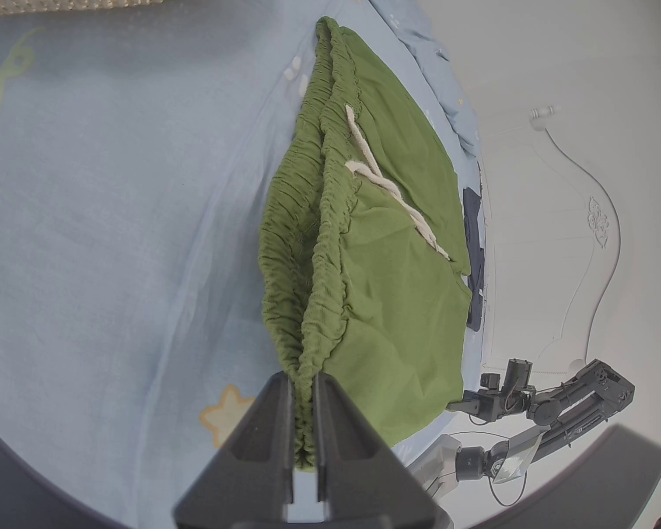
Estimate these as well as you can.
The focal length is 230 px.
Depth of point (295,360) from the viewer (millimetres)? 92 millimetres
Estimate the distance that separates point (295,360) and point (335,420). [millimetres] 34 millimetres
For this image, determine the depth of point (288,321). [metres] 0.102 metres
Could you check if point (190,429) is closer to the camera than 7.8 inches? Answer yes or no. yes
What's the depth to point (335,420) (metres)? 0.064 metres
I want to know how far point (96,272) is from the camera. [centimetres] 6.3 centimetres
